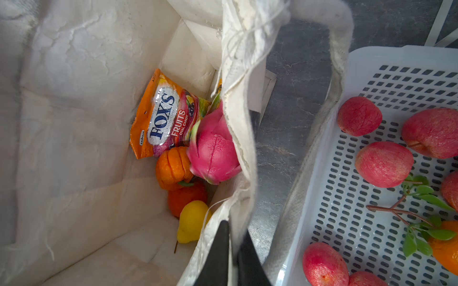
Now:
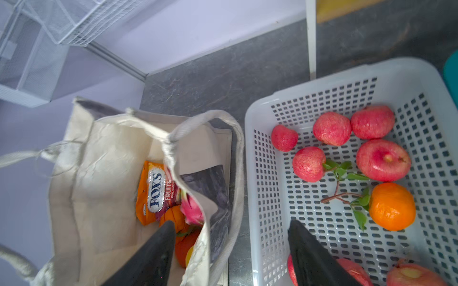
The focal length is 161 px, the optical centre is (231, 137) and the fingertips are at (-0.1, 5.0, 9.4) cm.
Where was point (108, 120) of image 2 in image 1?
out of view
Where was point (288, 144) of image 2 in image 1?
[367, 129]
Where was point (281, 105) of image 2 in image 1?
[398, 70]
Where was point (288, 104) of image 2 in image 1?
[408, 74]
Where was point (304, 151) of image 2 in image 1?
[392, 147]
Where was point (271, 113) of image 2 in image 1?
[370, 75]
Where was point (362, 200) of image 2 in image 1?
[436, 232]
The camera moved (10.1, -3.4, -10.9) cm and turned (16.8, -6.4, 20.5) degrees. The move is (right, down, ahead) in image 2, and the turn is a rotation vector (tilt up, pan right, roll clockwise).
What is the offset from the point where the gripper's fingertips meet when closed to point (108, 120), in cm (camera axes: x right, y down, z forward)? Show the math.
Match in image 1: out of view, so can't triangulate
Depth: about 23.7 cm
Right of the camera = (x - centre x) * depth / focal length = (108 - 231) * 23.7 / 161 = -18.1 cm
Down from the camera = (y - centre y) * depth / focal length = (120 - 137) * 23.7 / 161 = -2.5 cm
From the fingertips = (right, down, depth) - fingertips = (-18.1, -2.5, 23.7) - (-0.1, 5.0, 9.4) = (-18.0, -7.5, 14.3) cm
Between the fingers? no
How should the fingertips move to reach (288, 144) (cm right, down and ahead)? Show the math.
Match in image 1: (367, 129)
Lens distortion: small
With the camera's turn undone = (367, 129) rotated by (-16.8, 6.4, -20.5) degrees = (394, 122)
Parallax in x = 394 - 288 = 106 px
Pixels from centre = 394 - 231 = 163 px
Depth = (focal length * move right - pixels from centre * move ahead) / parallax = (161 * 10.1 - 163 * (-10.9)) / 106 = (1626.1 - (-1776.7)) / 106 = 3402.8 / 106 = 32.1 cm
Right of the camera = (x - centre x) * depth / focal length = (288 - 231) * 32.1 / 161 = 11.4 cm
Down from the camera = (y - centre y) * depth / focal length = (144 - 137) * 32.1 / 161 = 1.4 cm
From the fingertips = (right, down, depth) - fingertips = (11.4, 1.4, 32.1) - (-0.1, 5.0, 9.4) = (11.5, -3.6, 22.7) cm
Between the fingers? no
